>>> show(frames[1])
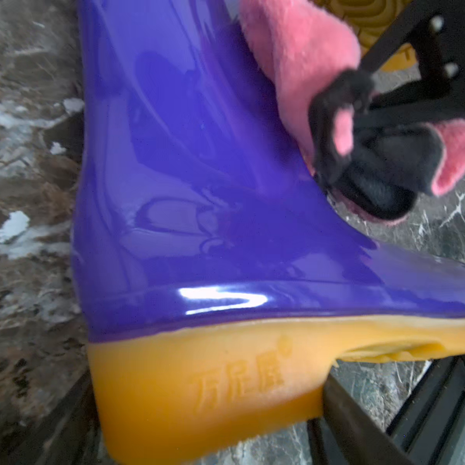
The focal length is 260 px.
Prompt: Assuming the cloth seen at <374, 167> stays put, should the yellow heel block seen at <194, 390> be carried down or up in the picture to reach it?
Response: up

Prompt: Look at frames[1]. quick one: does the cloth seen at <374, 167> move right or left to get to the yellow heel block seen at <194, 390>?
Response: left

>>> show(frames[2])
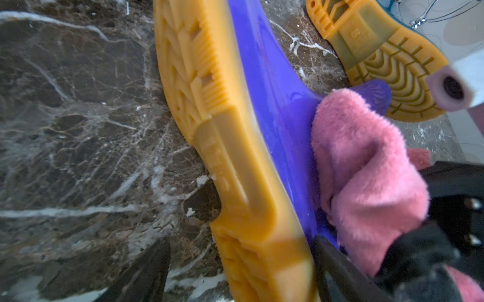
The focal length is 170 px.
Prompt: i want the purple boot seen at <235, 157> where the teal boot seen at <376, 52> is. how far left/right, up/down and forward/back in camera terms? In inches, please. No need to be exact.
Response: right 7 inches, up 5 inches, forward 6 inches

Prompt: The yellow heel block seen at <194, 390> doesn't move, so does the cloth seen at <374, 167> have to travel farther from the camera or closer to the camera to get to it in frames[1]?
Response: closer

